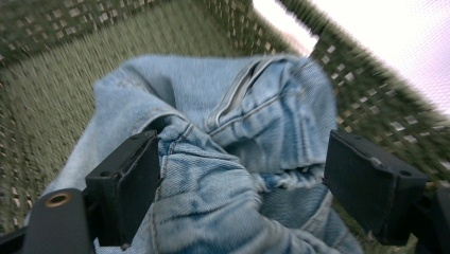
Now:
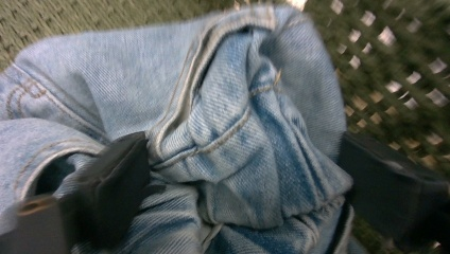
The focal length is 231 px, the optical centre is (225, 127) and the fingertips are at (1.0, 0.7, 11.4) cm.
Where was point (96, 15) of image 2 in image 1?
[165, 48]
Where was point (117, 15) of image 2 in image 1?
[180, 50]
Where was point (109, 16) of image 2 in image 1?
[174, 50]
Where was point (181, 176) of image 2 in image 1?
[228, 137]
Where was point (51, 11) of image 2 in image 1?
[135, 42]
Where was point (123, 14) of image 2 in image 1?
[184, 50]
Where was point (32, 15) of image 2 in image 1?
[122, 43]
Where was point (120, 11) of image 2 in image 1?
[182, 48]
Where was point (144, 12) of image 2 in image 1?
[199, 51]
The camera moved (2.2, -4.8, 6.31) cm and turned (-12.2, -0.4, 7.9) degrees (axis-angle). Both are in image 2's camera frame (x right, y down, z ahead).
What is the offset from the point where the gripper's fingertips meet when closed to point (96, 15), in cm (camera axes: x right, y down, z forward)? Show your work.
Same point in image 1: (165, 48)
Lens distortion: small
Corrected for the turn = (165, 48) rotated by (12.2, 0.4, -7.9) degrees = (146, -2)
Parallax in x = 146 − 96 = 50 px
Pixels from centre = 146 − 225 = -79 px
Depth = (focal length × move right − pixels from centre × move ahead) ÷ parallax = (231 × 2.2 − (-79) × 6.31) ÷ 50 = (508.2 − (-498.49)) ÷ 50 = 1006.69 ÷ 50 = 20.1 cm
Right of the camera ≈ -11.3 cm
Down from the camera ≈ -9.9 cm
Offset = (right, down, depth) − fingertips = (-11.3, -9.9, 20.1) − (1.0, 0.7, 11.4) = (-12.3, -10.6, 8.7) cm
Between the fingers? no
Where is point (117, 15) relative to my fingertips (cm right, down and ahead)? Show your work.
Same point in image 1: (180, 50)
Lens distortion: small
Corrected for the turn = (180, 50) rotated by (12.2, 0.4, -7.9) degrees = (163, -2)
Parallax in x = 163 − 117 = 46 px
Pixels from centre = 163 − 225 = -62 px
Depth = (focal length × move right − pixels from centre × move ahead) ÷ parallax = (231 × 2.2 − (-62) × 6.31) ÷ 46 = (508.2 − (-391.22)) ÷ 46 = 899.42 ÷ 46 = 19.6 cm
Right of the camera ≈ -9.2 cm
Down from the camera ≈ -9.6 cm
Offset = (right, down, depth) − fingertips = (-9.2, -9.6, 19.6) − (1.0, 0.7, 11.4) = (-10.2, -10.3, 8.2) cm
Between the fingers? no
